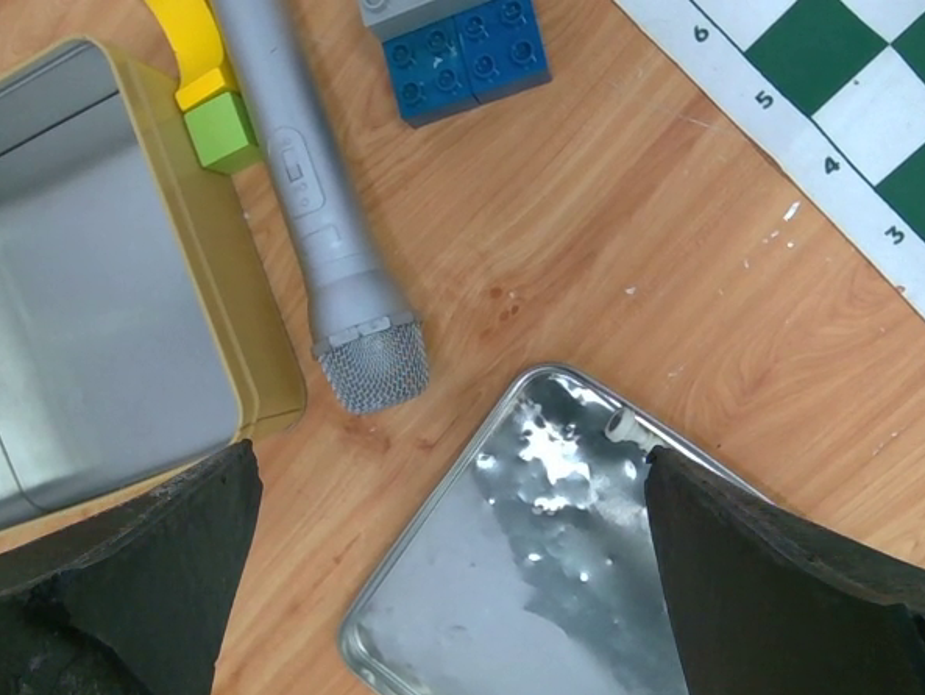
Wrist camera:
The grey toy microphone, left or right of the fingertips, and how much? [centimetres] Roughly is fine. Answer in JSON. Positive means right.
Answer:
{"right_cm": -4}
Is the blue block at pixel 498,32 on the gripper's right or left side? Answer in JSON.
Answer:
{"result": "right"}
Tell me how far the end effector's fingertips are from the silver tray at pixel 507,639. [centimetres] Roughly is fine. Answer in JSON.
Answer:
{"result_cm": 20}
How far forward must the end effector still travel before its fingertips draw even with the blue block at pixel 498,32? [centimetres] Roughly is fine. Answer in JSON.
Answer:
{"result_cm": 20}
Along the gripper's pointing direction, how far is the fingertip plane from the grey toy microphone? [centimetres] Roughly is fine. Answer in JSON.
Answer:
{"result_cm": 11}
